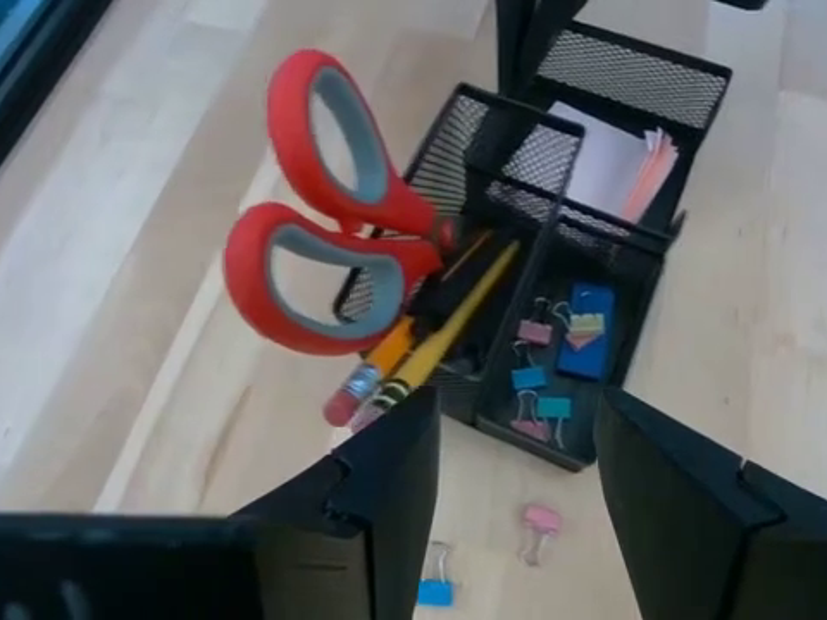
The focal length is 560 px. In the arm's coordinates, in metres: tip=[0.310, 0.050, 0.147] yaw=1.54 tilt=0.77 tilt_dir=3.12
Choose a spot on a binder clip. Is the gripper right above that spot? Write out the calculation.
Binder clip: pixel (538, 515)
Spot straight below the gripper: (492, 498)
Offset right in the picture ≈ 0.021 m
Offset up in the picture ≈ -0.007 m
Picture right, in the arm's axes = (cos(yaw), sin(yaw)) = (cos(1.54), sin(1.54)) = (0.031, 1.000)
Picture up, in the arm's axes = (-sin(yaw), cos(yaw)) = (-1.000, 0.031)
Move = offset right · picture right + offset up · picture up = 0.021 · (0.031, 1.000) + (-0.007) · (-1.000, 0.031) = (0.008, 0.021) m
New position = tip + move = (0.310, 0.050) + (0.008, 0.021) = (0.318, 0.071) m
Length of the move = √(0.008² + 0.021²) = 0.022 m
Lined up (within 0.02 m)? 0.022 ≥ 0.02, so no
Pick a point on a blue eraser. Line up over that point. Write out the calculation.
Blue eraser: pixel (581, 362)
Spot straight below the gripper: (492, 498)
Offset right in the picture ≈ 0.044 m
Offset up in the picture ≈ 0.062 m
Picture right, in the arm's axes = (cos(yaw), sin(yaw)) = (cos(1.54), sin(1.54)) = (0.031, 1.000)
Picture up, in the arm's axes = (-sin(yaw), cos(yaw)) = (-1.000, 0.031)
Move = offset right · picture right + offset up · picture up = 0.044 · (0.031, 1.000) + 0.062 · (-1.000, 0.031) = (-0.061, 0.046) m
New position = tip + move = (0.310, 0.050) + (-0.061, 0.046) = (0.249, 0.096) m
Length of the move = √((-0.061)² + 0.046²) = 0.076 m
Lined up already (within 0.02 m)? 0.076 ≥ 0.02, so no
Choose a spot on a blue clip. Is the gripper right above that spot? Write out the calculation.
Blue clip: pixel (553, 405)
Spot straight below the gripper: (492, 498)
Offset right in the picture ≈ 0.031 m
Offset up in the picture ≈ 0.042 m
Picture right, in the arm's axes = (cos(yaw), sin(yaw)) = (cos(1.54), sin(1.54)) = (0.031, 1.000)
Picture up, in the arm's axes = (-sin(yaw), cos(yaw)) = (-1.000, 0.031)
Move = offset right · picture right + offset up · picture up = 0.031 · (0.031, 1.000) + 0.042 · (-1.000, 0.031) = (-0.041, 0.032) m
New position = tip + move = (0.310, 0.050) + (-0.041, 0.032) = (0.269, 0.082) m
Length of the move = √((-0.041)² + 0.032²) = 0.052 m
Lined up (within 0.02 m)? 0.052 ≥ 0.02, so no
